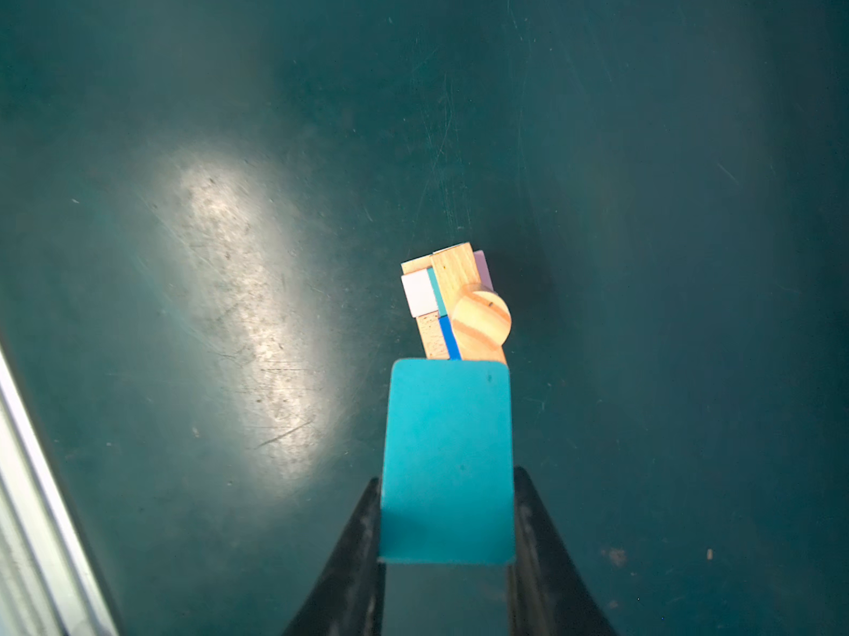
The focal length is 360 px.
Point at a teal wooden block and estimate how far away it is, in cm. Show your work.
Position in the image: (448, 489)
Opposite edges: (384, 460), (512, 462)
Span in pixels = sqrt((512 - 384)^2 + (462 - 460)^2) = 128 px
Real span: about 2.9 cm
Depth = focal length * real span / span in pixels = 360 * 2.9 / 128 = 8.2 cm
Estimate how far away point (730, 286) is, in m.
0.280
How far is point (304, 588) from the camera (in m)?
0.311
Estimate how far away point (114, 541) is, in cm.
31.1
